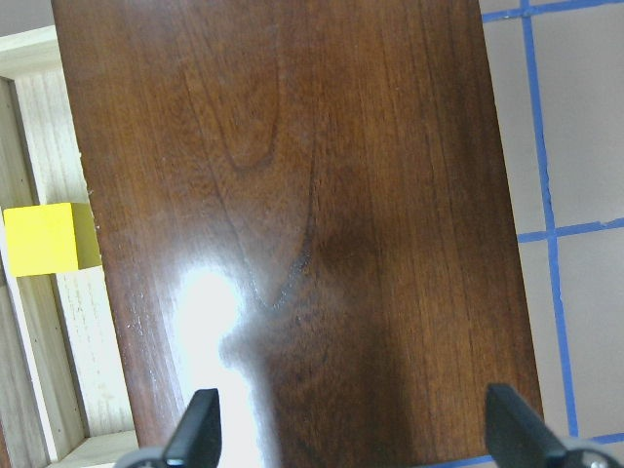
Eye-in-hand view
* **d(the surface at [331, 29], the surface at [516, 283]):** 7.7 in
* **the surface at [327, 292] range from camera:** 11.2 in
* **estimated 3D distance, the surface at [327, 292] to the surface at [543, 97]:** 14.3 in
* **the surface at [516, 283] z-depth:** 11.2 in
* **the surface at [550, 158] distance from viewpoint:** 19.3 in
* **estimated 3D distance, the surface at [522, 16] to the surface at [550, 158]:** 6.1 in
